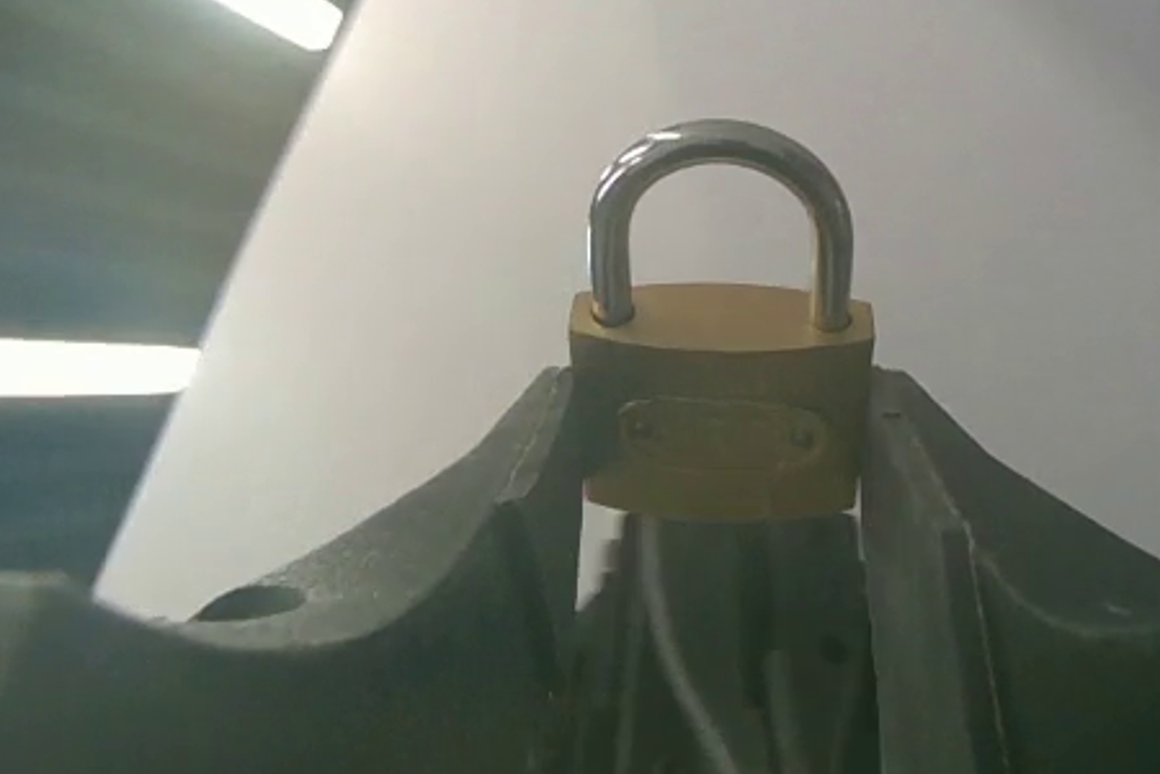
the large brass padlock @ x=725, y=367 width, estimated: 4 centimetres.
